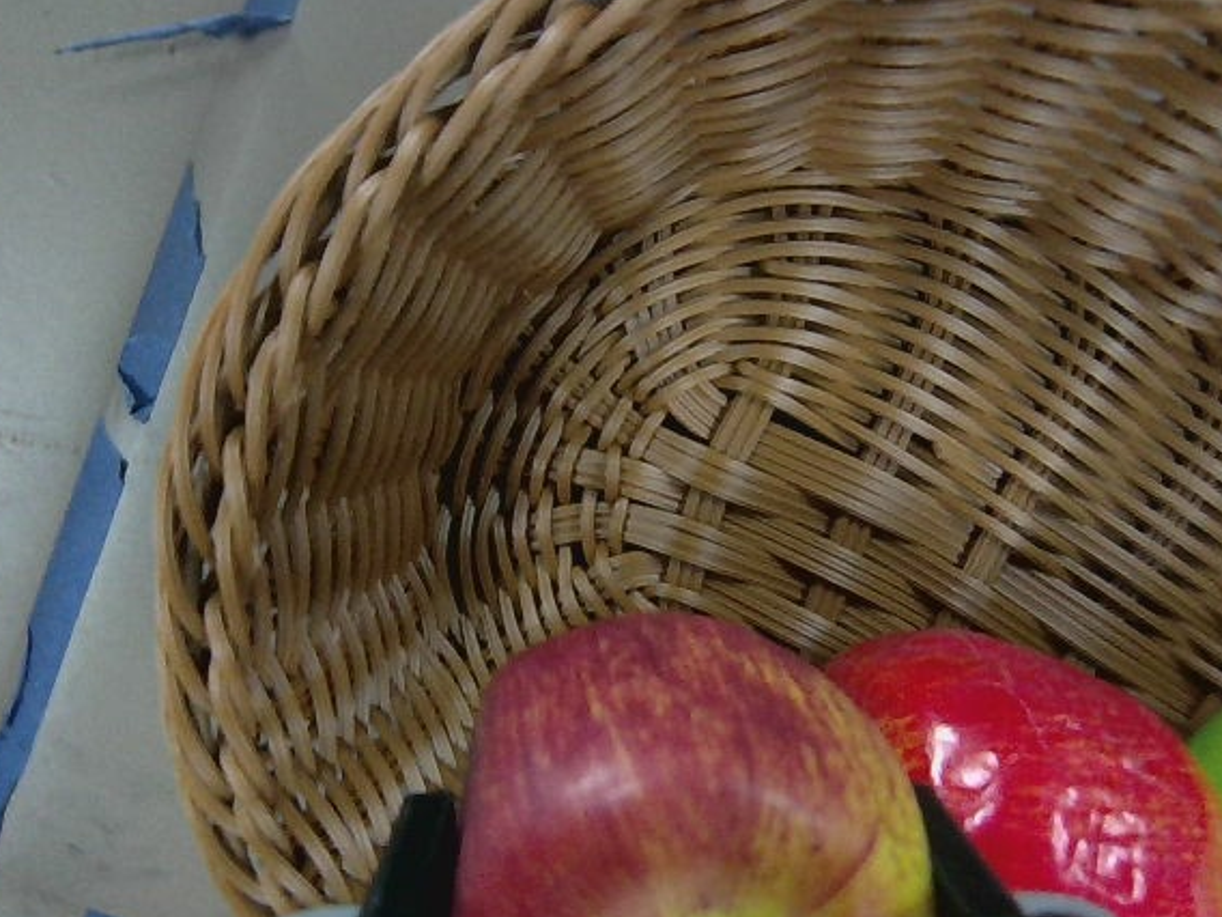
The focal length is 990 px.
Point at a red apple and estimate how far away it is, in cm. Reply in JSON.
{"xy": [680, 799], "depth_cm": 12.3}
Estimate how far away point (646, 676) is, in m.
0.136
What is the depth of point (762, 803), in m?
0.124
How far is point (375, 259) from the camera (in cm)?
15.6
